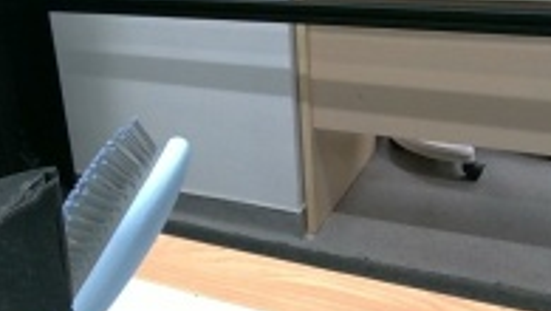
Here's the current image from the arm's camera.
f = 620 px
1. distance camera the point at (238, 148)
1.68 meters.
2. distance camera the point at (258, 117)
1.61 meters.
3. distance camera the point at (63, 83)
1.85 meters.
